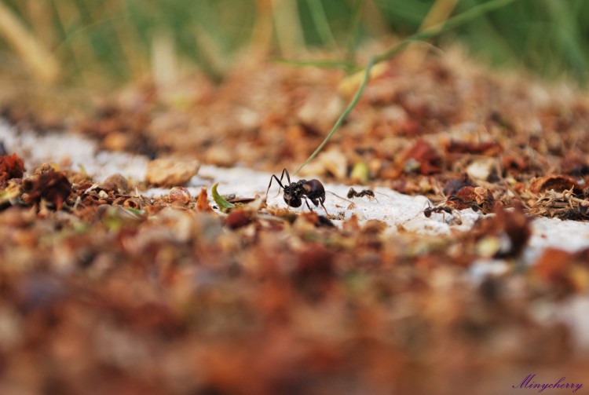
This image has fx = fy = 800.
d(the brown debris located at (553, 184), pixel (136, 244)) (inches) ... 3
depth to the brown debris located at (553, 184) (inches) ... 5
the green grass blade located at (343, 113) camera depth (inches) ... 5
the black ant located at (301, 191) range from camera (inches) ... 5
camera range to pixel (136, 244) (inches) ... 4
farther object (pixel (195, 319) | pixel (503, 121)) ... pixel (503, 121)
